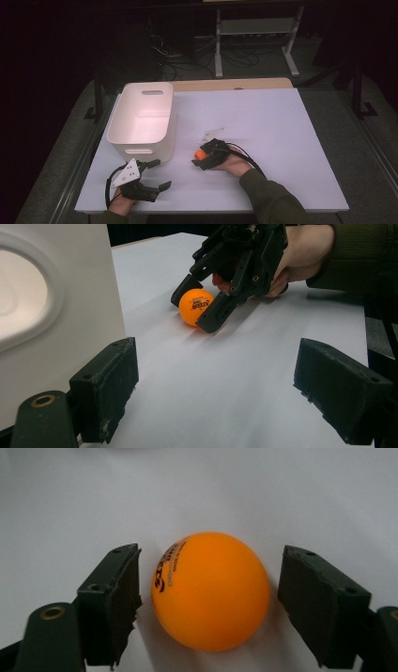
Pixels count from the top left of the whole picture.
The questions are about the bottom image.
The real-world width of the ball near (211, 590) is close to 3.8 cm.
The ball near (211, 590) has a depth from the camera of 7.4 cm.
